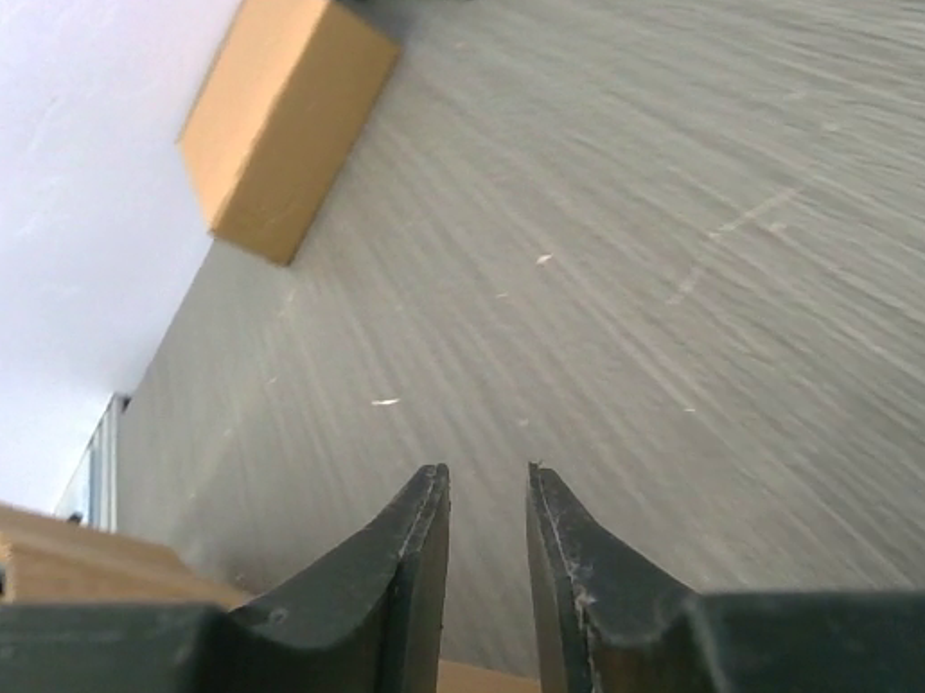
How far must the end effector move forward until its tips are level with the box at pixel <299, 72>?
39.2 cm more.
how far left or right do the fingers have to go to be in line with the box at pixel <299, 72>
13.0 cm to the left, more or less.
